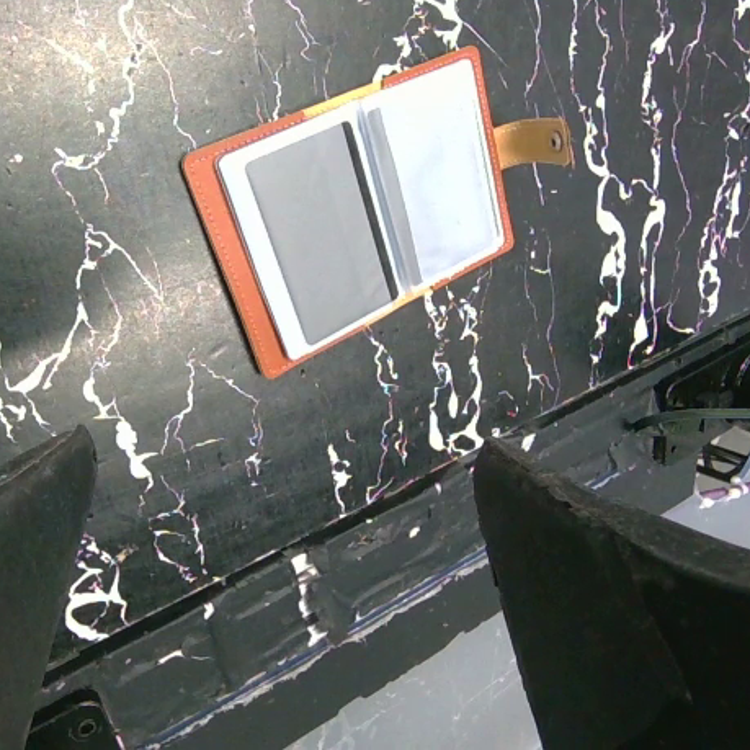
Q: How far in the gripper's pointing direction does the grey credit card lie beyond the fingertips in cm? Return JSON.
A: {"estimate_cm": 15.2}
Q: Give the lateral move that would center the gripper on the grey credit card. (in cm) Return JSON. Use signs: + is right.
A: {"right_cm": 0.9}
